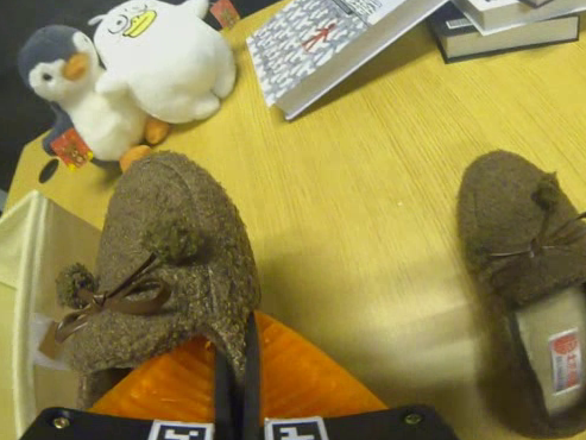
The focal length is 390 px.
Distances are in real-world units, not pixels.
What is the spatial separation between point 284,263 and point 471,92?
263mm

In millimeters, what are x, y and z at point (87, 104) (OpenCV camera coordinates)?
(-248, -157, 406)

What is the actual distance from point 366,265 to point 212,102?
313 millimetres

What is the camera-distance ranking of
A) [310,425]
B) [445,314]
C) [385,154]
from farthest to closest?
[385,154] → [445,314] → [310,425]

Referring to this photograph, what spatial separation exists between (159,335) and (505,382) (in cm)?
23.4

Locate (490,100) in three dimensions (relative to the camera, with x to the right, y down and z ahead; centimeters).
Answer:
(19.8, -12.4, 33.1)

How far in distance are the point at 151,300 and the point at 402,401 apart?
211 mm

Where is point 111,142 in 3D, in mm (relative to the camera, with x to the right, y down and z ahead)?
(-229, -109, 445)

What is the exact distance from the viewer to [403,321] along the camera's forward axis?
27.5cm

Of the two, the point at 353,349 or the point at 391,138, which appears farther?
the point at 391,138

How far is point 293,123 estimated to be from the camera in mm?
419

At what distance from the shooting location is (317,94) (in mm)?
396

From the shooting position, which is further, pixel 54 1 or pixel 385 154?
pixel 54 1

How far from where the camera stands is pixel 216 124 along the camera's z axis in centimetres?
47.0

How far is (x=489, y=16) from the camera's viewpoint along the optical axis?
0.30 m

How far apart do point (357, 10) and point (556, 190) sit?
294 millimetres

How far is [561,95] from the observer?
0.30 meters

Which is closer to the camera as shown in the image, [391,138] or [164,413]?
[164,413]

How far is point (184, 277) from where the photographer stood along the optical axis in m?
0.13

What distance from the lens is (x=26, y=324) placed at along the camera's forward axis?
18.7cm

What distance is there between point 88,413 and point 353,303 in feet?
0.81

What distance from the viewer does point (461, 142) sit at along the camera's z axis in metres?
0.33

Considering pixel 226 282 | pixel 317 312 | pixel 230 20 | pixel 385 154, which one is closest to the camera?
pixel 226 282
